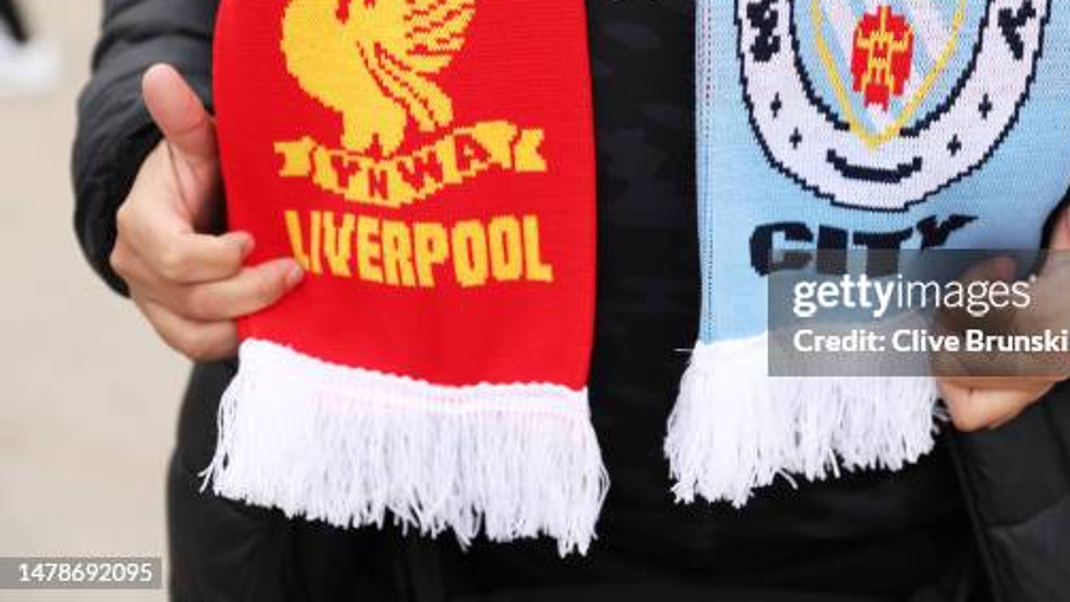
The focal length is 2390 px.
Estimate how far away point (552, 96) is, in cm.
105.6
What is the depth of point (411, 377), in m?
1.11
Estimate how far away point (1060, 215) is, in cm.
108.5
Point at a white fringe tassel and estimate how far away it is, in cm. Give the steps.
Location: (409, 452)
Edges: (222, 422), (605, 481)
Apparent size = √((605 − 222)² + (481 − 422)²) = 388 px
Real size ≈ 18.0 cm
Distance = focal length × real size / apparent size = 2390 × 18.0 / 388 = 110.9 cm
